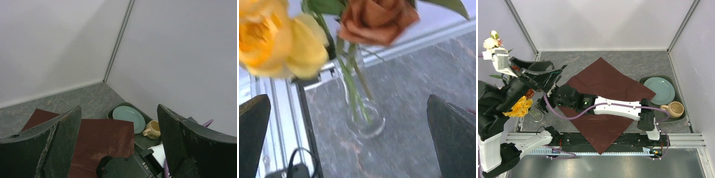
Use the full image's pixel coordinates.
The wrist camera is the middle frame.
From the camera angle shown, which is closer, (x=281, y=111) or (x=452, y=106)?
(x=452, y=106)

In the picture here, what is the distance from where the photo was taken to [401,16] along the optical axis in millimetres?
182

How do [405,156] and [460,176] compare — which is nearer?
[460,176]

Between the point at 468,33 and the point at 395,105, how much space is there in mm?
216

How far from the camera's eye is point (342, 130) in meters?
0.485

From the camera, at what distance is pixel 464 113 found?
4.51 inches

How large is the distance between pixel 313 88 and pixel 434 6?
29.3cm

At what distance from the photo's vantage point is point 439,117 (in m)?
0.132

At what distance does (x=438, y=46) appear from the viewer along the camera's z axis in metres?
0.543

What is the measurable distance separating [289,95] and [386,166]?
22.5 centimetres

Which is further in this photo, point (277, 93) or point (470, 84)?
point (277, 93)

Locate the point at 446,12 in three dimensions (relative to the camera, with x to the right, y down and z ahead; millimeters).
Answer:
(183, -157, 561)

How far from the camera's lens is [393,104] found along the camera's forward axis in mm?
494

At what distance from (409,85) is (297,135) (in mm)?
218

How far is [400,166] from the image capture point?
443 millimetres

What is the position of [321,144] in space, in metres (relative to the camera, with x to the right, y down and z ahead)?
(-0.061, 0.093, 0.478)

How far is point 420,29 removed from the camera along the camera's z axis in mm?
572
